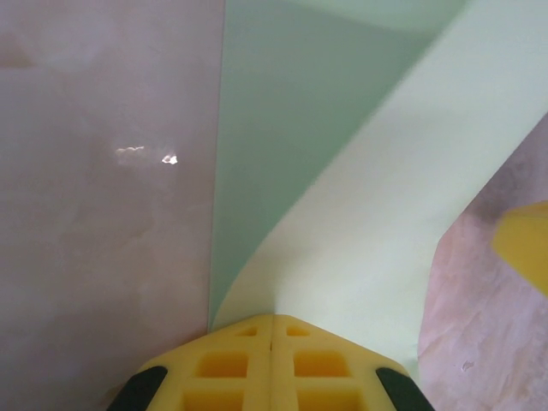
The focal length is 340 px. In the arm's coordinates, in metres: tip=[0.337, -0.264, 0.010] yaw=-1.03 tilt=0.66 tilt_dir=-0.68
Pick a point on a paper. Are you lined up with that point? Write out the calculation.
Paper: at (343, 265)
Going straight down, the gripper lands at: (271, 331)
Error right in the picture ~ 0.025 m
Error up in the picture ~ 0.014 m
Picture right, in the arm's axes = (cos(yaw), sin(yaw)) = (cos(-1.03), sin(-1.03)) = (0.515, -0.857)
Picture up, in the arm's axes = (-sin(yaw), cos(yaw)) = (0.857, 0.515)
Move = error right * picture right + error up * picture up = 0.025 * (0.515, -0.857) + 0.014 * (0.857, 0.515) = (0.025, -0.014) m
New position = tip + move = (0.337, -0.264) + (0.025, -0.014) = (0.362, -0.278) m
Length of the move = sqrt(0.025**2 + (-0.014)**2) = 0.029 m
Lined up (within 0.02 m)? 0.029 >= 0.02, so no
